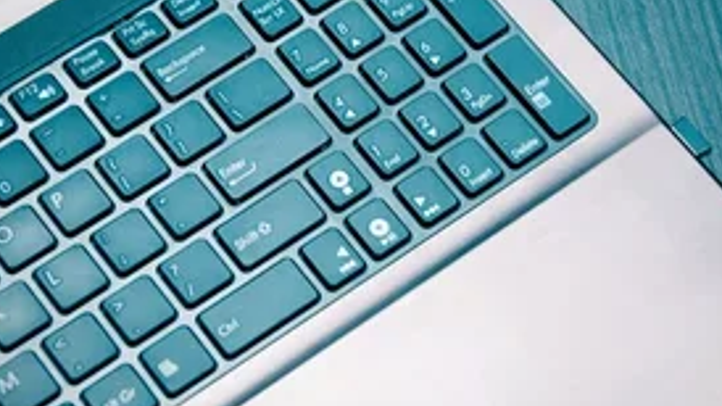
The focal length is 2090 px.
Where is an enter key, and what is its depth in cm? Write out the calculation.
Position in the image: (538, 88)
Endpoints: (499, 46), (578, 127)
Span in pixels = sqrt((578 - 499)^2 + (127 - 46)^2) = 113 px
Physical span ≈ 3.1 cm
Distance from the camera = focal length * physical span / span in pixels = 2090 * 3.1 / 113 = 57.3 cm
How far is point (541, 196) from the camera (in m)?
0.567
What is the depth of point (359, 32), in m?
0.584
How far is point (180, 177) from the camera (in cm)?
56.8
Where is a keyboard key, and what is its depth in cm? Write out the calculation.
Position in the image: (267, 154)
Endpoints: (217, 185), (317, 122)
Span in pixels = sqrt((317 - 217)^2 + (185 - 122)^2) = 118 px
Physical span ≈ 3.2 cm
Distance from the camera = focal length * physical span / span in pixels = 2090 * 3.2 / 118 = 56.7 cm
